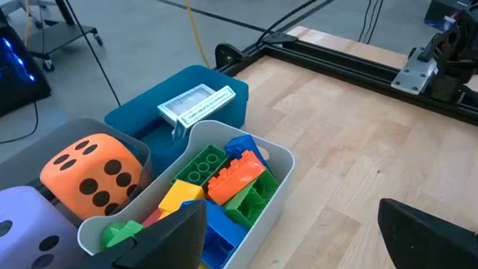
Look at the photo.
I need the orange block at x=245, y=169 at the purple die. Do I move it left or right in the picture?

Left.

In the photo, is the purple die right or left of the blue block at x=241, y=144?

Left.

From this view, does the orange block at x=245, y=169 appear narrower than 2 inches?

Yes.

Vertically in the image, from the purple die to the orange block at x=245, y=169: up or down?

Up.

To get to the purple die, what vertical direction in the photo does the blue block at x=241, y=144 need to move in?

Down.

